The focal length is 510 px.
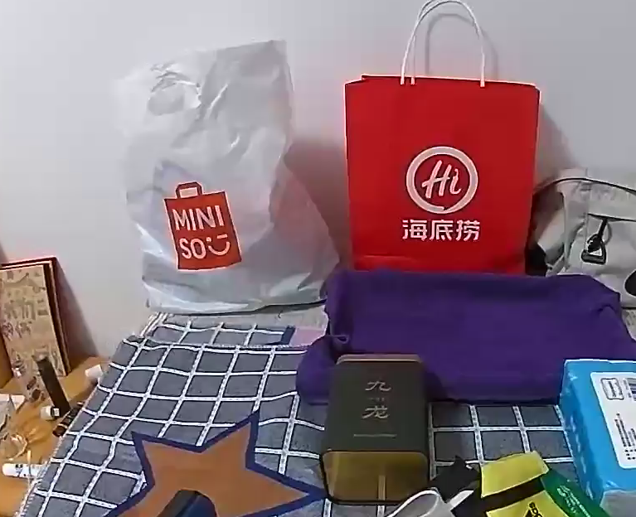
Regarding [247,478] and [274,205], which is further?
[274,205]

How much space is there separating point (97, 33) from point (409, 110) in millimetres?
505

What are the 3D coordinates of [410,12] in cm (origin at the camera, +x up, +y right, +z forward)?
(33.9, 10.6, 63.2)

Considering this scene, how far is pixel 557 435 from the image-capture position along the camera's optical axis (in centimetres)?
40.3

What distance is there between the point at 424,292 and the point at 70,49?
26.31 inches

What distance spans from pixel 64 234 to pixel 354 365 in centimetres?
64.8

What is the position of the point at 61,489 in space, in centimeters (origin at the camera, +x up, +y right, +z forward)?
(-18.7, -24.1, 38.3)

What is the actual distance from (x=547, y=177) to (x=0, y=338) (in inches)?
40.07

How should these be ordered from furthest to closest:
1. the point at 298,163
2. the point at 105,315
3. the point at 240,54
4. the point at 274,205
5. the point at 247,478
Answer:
the point at 105,315 → the point at 298,163 → the point at 274,205 → the point at 240,54 → the point at 247,478

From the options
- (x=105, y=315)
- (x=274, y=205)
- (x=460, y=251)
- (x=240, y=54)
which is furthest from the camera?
(x=105, y=315)

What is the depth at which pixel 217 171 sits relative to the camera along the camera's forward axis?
0.55 metres

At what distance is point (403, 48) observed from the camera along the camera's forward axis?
65.2cm

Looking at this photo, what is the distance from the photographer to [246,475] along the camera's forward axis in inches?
15.59

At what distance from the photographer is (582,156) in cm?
66.9

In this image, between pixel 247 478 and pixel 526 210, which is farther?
pixel 526 210

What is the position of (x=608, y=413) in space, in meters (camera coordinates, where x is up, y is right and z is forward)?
(-0.119, 0.229, 0.345)

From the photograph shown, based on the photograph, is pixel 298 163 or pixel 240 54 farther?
pixel 298 163

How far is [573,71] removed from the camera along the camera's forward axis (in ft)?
2.05

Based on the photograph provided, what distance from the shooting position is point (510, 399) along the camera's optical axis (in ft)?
1.44

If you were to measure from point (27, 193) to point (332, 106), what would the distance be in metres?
0.56

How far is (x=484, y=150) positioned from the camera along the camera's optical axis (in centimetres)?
57.3

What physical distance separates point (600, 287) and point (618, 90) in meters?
0.30

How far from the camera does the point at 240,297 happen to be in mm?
622
